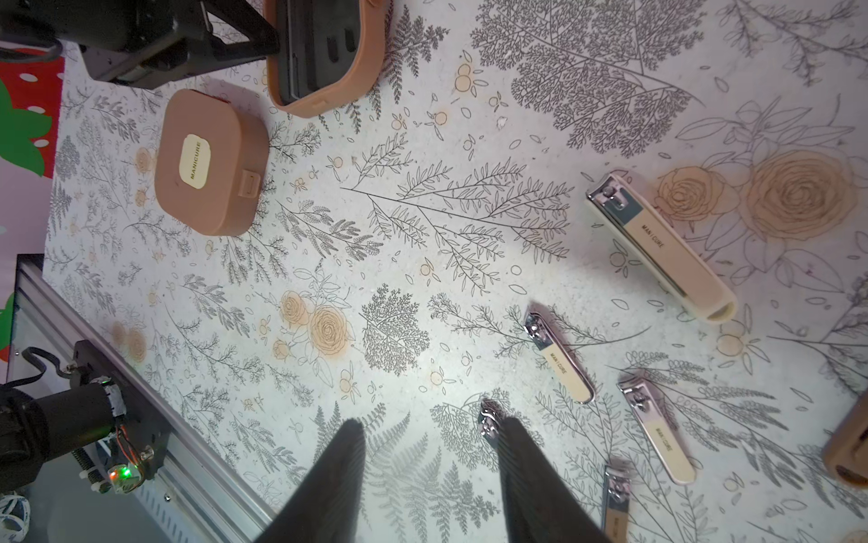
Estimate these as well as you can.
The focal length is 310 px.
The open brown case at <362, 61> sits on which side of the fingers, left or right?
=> Left
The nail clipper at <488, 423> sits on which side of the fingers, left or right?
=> Right
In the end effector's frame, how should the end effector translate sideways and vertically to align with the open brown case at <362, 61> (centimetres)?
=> 4.5 centimetres to the left / 11.1 centimetres up
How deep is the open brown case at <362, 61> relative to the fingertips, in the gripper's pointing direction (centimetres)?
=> 16.8 centimetres
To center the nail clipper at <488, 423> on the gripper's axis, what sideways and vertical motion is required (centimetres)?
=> 3.7 centimetres to the right / 8.1 centimetres down
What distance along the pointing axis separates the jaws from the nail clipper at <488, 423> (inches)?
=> 2.8 inches
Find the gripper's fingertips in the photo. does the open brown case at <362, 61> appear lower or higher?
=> Higher
